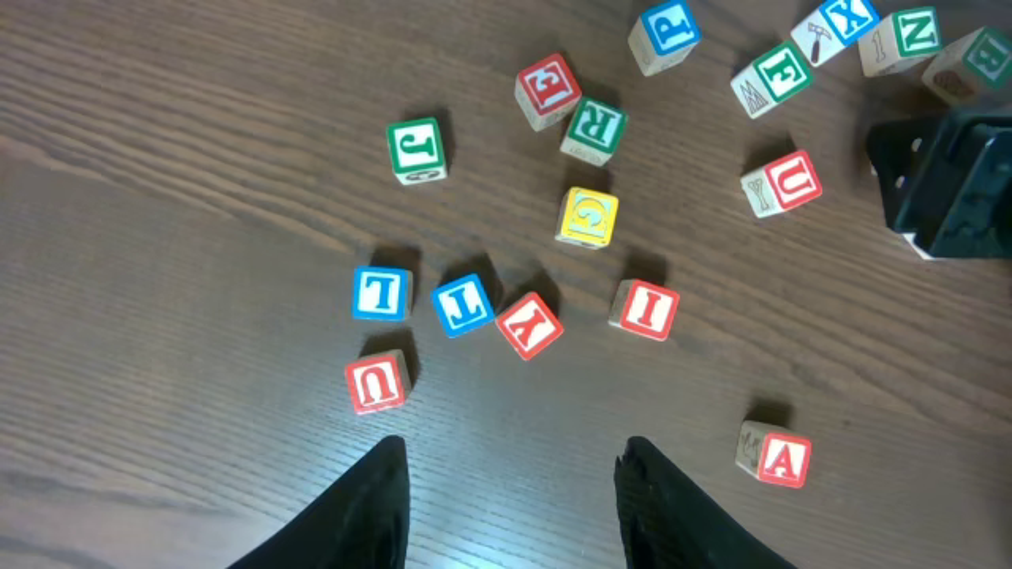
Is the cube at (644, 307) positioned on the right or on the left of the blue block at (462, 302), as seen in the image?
Right.
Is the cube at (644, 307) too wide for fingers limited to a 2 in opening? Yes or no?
No.
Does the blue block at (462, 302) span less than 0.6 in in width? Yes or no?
No.
